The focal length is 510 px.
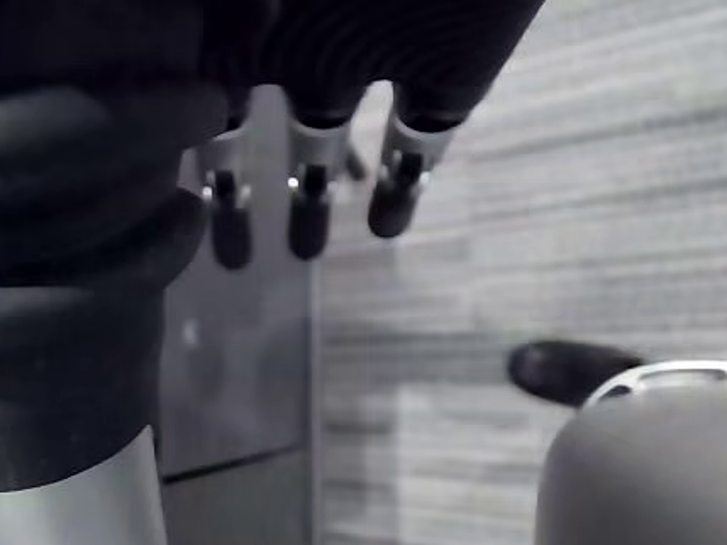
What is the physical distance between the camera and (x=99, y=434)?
0.190ft

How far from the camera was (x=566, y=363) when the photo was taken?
56.1 cm

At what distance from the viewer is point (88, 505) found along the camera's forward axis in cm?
6.0

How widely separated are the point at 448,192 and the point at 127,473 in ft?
1.98

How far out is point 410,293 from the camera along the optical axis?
2.091ft

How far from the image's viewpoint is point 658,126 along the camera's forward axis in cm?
56.8

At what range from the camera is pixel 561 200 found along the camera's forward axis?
590 mm

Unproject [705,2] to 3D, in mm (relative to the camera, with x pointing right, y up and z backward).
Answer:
(340, 270, -572)

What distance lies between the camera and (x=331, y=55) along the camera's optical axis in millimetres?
79

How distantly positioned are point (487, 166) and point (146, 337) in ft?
1.98

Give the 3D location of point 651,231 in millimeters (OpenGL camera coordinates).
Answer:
(286, 40, -556)

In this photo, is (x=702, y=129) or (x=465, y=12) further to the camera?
(x=702, y=129)

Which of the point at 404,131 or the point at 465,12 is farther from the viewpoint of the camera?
the point at 404,131

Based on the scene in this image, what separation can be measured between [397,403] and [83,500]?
585mm

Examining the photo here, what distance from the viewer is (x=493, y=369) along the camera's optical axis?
0.59 meters

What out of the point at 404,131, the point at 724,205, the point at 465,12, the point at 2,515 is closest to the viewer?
the point at 2,515

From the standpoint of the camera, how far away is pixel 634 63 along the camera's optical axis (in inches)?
23.08

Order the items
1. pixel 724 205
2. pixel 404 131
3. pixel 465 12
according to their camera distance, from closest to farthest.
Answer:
1. pixel 465 12
2. pixel 404 131
3. pixel 724 205

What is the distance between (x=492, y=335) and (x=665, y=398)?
0.45 m

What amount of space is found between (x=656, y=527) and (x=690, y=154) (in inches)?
21.07

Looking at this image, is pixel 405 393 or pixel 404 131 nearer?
pixel 404 131

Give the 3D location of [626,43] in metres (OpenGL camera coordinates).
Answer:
(0.274, 0.241, -0.593)

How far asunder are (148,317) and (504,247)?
57.6cm
